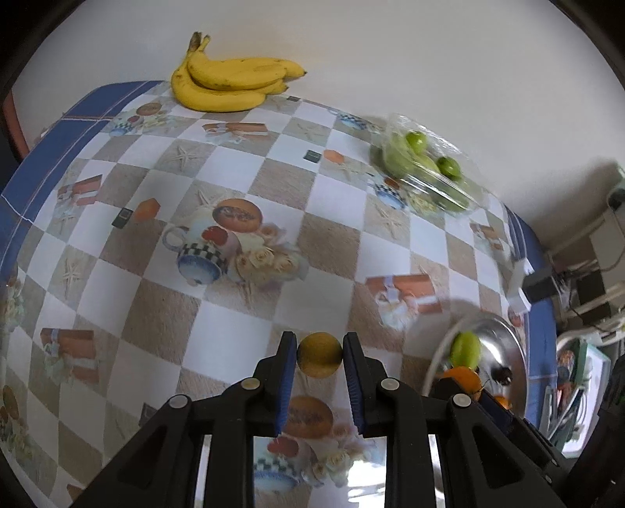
Is the spot at pixel (311, 465) further away from the camera than the spot at pixel (279, 400)?
Yes
Is the spot at pixel (203, 231) further away from the camera than the spot at pixel (381, 243)?
No
Is the spot at pixel (466, 378) further away from the camera than the spot at pixel (318, 199)?
No
Can you estimate how far the spot at pixel (318, 199) is from the spot at pixel (381, 243)?
Around 8.7 centimeters
What is the distance between the camera and the spot at pixel (318, 315)?
Around 21.6 centimeters
Quick check: how far is the spot at pixel (311, 465) from the spot at pixel (466, 378)?
Around 14.7 centimeters
